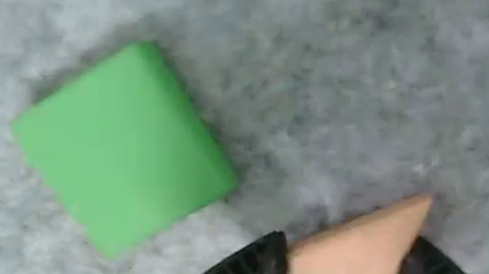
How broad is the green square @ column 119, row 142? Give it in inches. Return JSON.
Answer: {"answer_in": 1.4}
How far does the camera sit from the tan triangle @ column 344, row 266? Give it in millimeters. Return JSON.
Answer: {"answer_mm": 110}
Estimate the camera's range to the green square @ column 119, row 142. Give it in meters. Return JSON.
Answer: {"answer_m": 0.109}
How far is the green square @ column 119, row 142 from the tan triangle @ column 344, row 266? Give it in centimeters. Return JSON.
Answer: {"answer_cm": 5.4}
